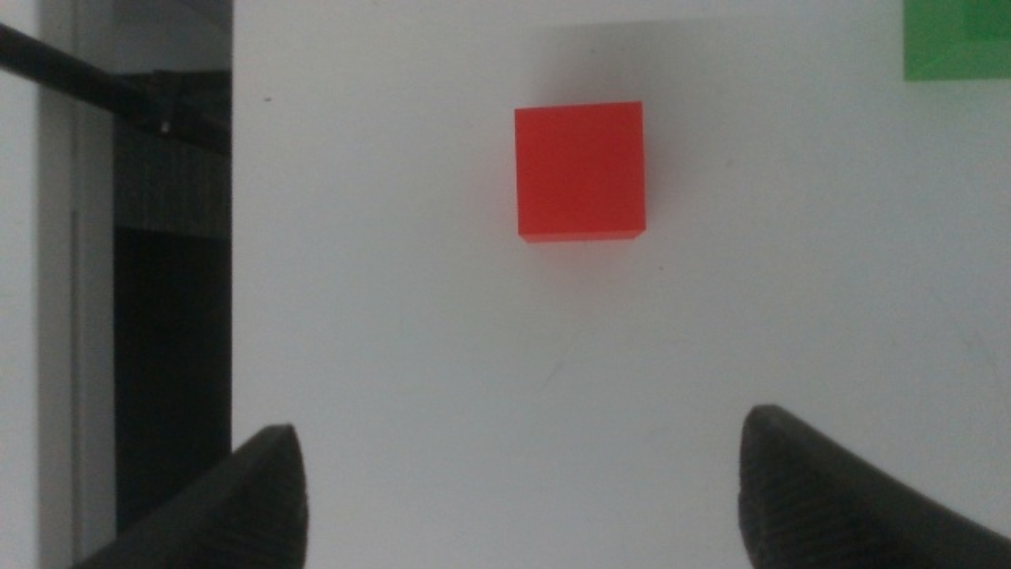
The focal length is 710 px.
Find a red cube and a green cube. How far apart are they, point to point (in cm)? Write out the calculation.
Red cube: pixel (583, 171), depth ≈ 27.1 cm
Green cube: pixel (956, 40), depth ≈ 27.2 cm
Gap in the image plane ≈ 15.0 cm
Depth gap = 27.2 − 27.1 = 0.1 cm
Straight-line distance = √(gap in the image plane² + depth gap²) = √(15.0² + 0.1²) = 15.0 cm
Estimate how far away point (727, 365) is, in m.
0.318
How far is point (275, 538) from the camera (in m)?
0.105
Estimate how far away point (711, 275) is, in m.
0.319
